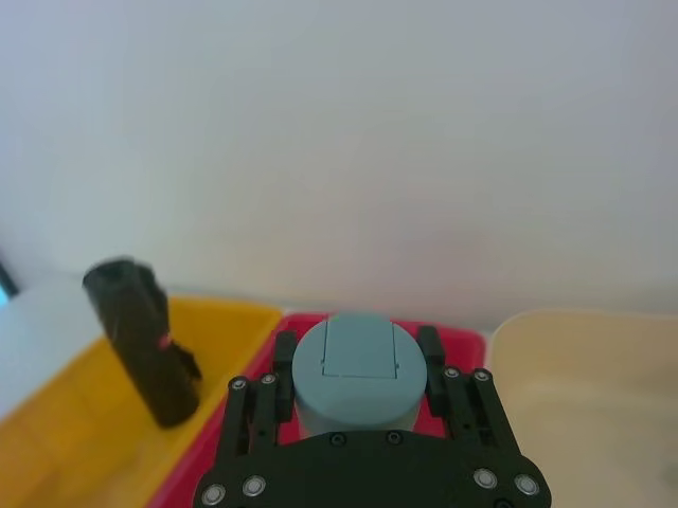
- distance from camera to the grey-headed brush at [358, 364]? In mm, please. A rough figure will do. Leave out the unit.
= 139
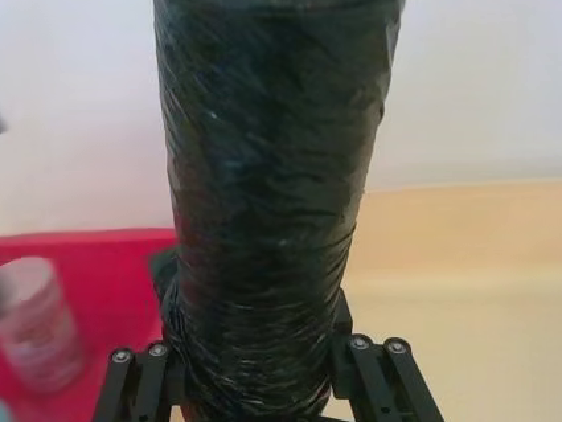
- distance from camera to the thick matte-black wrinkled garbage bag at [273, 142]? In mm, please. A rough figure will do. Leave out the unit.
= 87
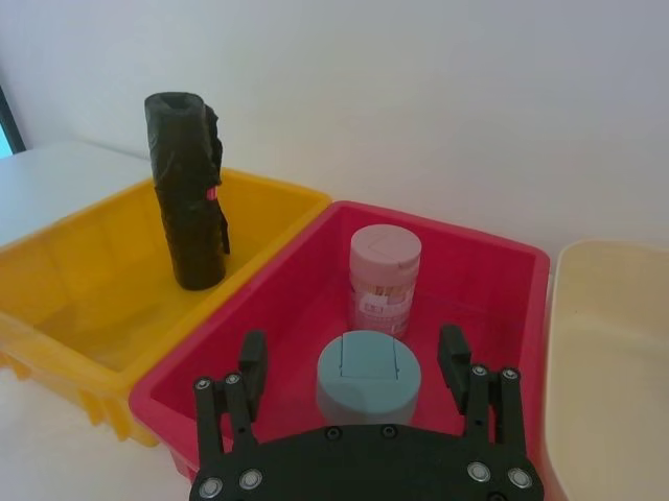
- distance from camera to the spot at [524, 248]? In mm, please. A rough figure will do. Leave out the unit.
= 313
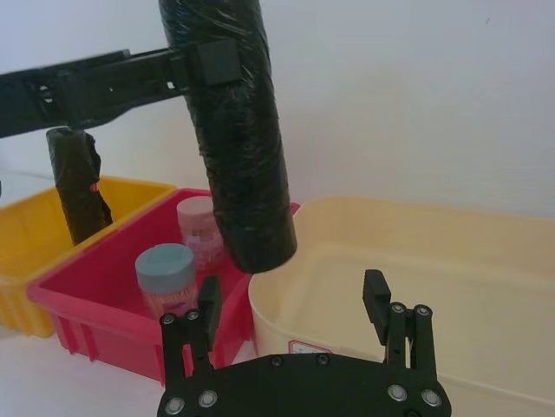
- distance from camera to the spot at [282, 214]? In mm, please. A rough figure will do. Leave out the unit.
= 201
